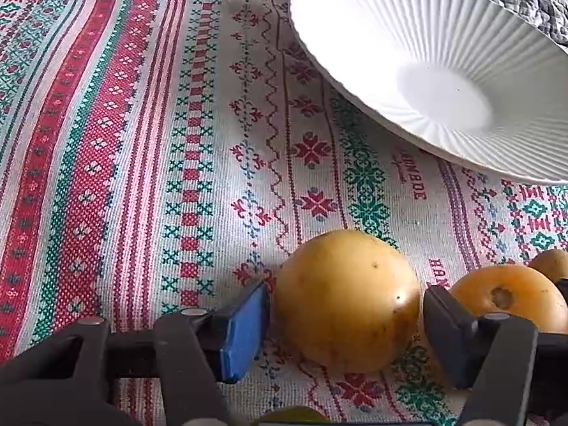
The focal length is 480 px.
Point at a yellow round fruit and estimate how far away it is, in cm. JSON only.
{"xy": [347, 292], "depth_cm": 14.3}
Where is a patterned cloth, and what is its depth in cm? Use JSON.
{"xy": [117, 142], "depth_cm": 18.6}
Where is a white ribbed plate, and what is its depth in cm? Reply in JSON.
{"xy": [436, 61], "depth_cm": 31.3}
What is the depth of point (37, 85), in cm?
19.5
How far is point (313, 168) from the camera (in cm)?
21.8
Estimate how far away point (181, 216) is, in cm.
17.4
